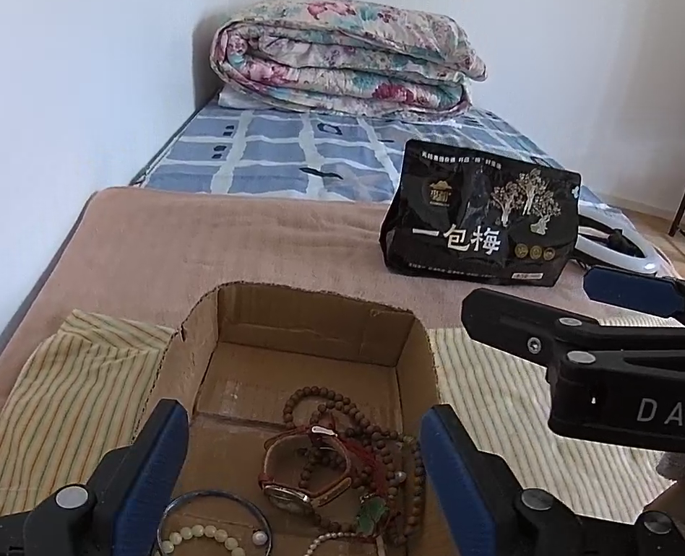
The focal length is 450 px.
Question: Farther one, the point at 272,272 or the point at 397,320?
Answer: That would be the point at 272,272.

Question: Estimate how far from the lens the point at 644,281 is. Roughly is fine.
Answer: Close to 187 mm.

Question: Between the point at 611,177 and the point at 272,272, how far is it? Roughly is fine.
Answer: Close to 2044 mm.

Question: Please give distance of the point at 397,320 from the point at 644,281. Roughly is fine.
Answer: I'd say 198 mm.

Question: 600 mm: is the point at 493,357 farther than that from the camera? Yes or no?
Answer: No

